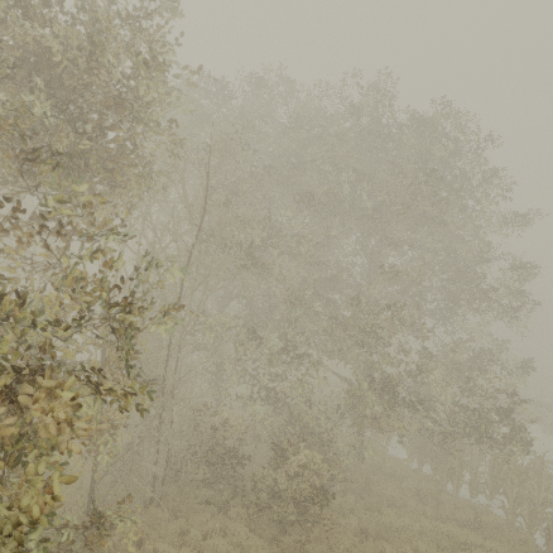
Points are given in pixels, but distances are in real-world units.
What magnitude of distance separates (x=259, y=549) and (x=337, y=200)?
11.0 meters

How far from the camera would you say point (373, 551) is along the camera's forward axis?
1186 cm

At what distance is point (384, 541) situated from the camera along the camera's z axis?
42.9 ft

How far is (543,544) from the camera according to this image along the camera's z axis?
13845 mm

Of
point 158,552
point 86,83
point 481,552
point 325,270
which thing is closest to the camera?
point 86,83

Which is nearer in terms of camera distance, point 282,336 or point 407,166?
point 282,336

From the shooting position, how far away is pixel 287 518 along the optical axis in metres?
11.3

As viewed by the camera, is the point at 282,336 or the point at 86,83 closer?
the point at 86,83

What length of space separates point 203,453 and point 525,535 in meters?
10.4

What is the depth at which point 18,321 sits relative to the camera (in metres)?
4.21

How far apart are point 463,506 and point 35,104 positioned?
57.6ft

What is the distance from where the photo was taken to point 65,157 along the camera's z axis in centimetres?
651

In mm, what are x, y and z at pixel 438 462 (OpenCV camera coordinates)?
(6565, 7553, 18728)

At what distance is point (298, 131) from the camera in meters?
15.8

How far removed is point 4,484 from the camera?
13.5 feet

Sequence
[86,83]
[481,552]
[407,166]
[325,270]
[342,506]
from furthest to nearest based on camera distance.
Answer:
[325,270] > [407,166] > [342,506] > [481,552] > [86,83]

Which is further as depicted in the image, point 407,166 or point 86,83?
point 407,166

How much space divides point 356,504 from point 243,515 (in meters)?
4.09

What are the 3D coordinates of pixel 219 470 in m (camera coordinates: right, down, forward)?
(-2.08, 6.55, 14.56)

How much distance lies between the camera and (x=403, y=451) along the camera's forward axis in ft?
71.0

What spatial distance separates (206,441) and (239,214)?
7.47 metres

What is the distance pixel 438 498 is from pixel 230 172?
13.8m

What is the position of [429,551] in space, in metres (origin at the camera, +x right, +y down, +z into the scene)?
(3.96, 7.18, 12.22)
